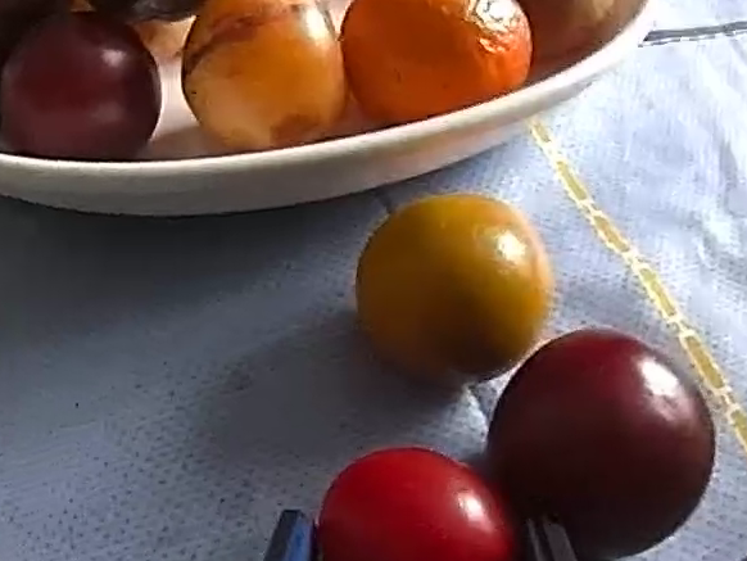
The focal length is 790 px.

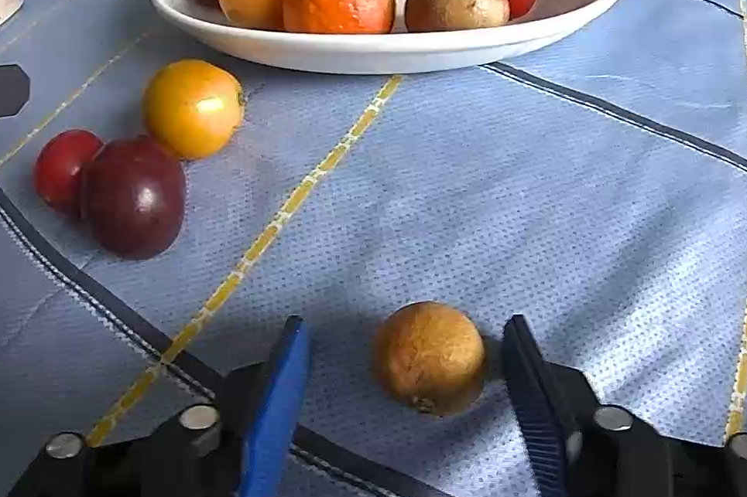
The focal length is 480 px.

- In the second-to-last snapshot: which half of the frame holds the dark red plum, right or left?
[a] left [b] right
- [b]
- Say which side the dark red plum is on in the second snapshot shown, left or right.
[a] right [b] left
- [b]
